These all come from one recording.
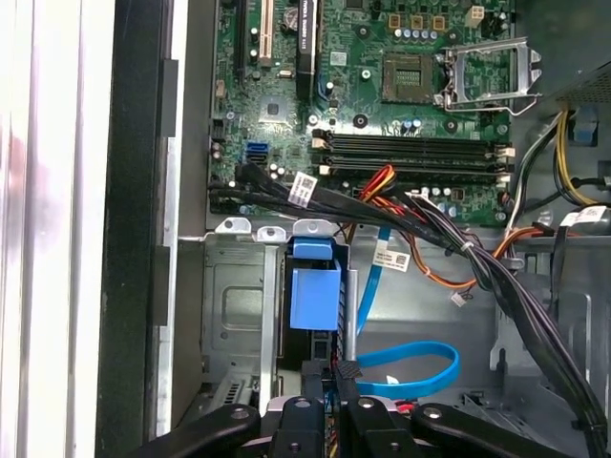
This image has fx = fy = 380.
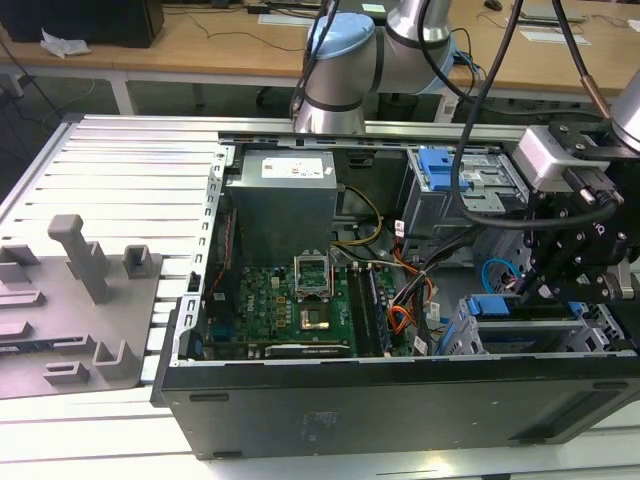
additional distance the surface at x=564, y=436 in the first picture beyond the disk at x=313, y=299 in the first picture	0.080m
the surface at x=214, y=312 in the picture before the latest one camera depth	0.315m
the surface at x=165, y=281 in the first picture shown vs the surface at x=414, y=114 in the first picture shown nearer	the surface at x=165, y=281 in the first picture shown
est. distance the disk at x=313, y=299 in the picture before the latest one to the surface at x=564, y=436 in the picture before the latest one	0.212m
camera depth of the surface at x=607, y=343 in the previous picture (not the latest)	0.208m
